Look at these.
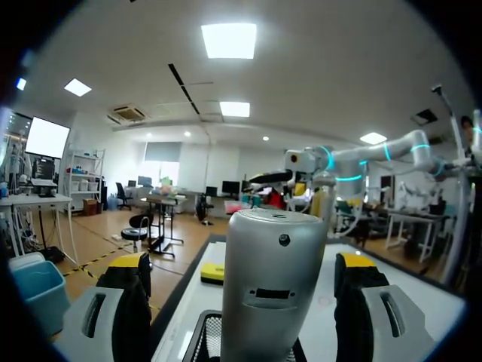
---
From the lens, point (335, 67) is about 143 centimetres away.
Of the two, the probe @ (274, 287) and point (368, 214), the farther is point (368, 214).
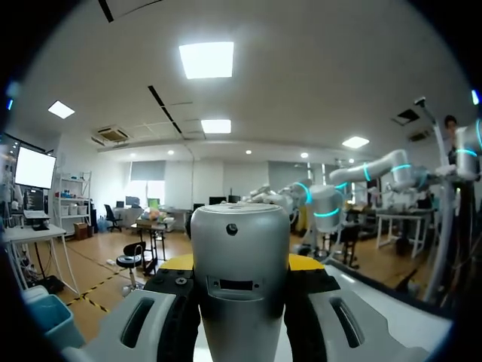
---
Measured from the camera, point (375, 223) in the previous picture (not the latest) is 330 centimetres away.
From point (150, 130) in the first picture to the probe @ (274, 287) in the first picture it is 502 centimetres.
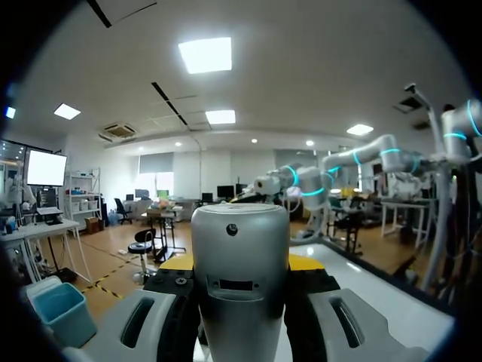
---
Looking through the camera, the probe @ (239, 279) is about 7 centimetres away.
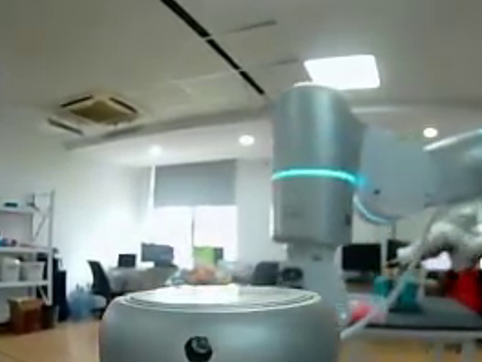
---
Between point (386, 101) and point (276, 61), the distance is 138 centimetres.
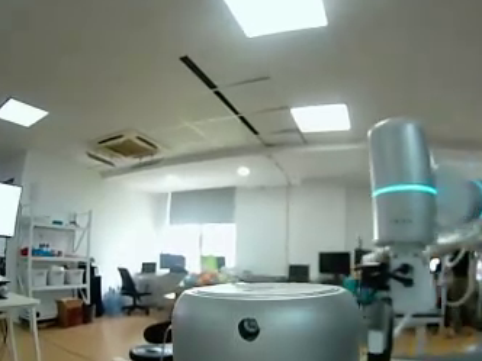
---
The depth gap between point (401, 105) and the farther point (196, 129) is 97 centimetres.
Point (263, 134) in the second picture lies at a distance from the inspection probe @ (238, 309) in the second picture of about 384 centimetres.
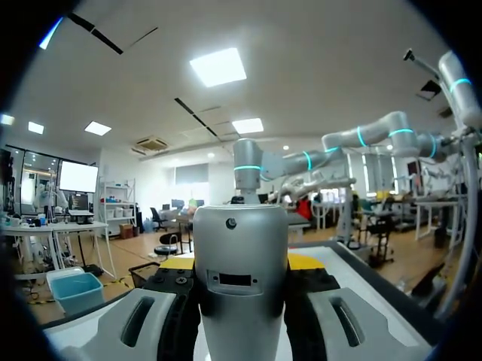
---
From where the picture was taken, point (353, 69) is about 136 centimetres away.
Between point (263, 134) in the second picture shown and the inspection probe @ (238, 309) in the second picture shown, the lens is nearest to the inspection probe @ (238, 309) in the second picture shown.
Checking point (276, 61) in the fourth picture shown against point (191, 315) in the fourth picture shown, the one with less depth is point (191, 315) in the fourth picture shown.
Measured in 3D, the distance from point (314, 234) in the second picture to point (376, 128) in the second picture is 293 centimetres.
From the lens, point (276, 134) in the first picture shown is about 408 centimetres away.
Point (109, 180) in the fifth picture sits 527 centimetres from the camera.
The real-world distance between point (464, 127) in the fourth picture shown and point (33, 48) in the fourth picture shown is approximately 437 centimetres.
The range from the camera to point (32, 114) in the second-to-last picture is 303 centimetres.
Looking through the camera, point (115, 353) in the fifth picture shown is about 261 centimetres away.
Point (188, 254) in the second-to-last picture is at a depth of 527 centimetres.
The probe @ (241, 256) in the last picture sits 7 centimetres from the camera.
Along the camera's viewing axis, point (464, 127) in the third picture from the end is 387 centimetres out.
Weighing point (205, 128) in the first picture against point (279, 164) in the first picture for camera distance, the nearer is point (205, 128) in the first picture.
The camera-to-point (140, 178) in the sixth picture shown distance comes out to 451 centimetres.
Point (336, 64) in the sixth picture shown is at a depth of 137 centimetres.
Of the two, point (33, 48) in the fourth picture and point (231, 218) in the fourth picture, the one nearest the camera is point (33, 48) in the fourth picture.
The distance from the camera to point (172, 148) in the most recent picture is 437 centimetres.
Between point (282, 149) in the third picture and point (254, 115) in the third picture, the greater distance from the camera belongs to point (282, 149) in the third picture.
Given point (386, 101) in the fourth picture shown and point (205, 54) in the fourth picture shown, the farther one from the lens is point (386, 101) in the fourth picture shown.
